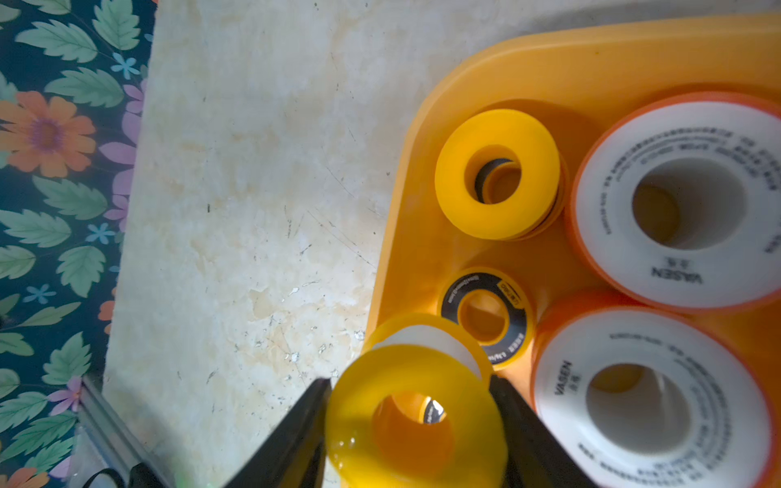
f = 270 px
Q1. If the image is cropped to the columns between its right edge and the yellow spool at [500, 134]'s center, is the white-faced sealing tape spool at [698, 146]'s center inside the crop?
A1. Yes.

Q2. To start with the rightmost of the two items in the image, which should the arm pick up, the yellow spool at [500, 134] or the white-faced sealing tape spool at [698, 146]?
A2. The white-faced sealing tape spool.

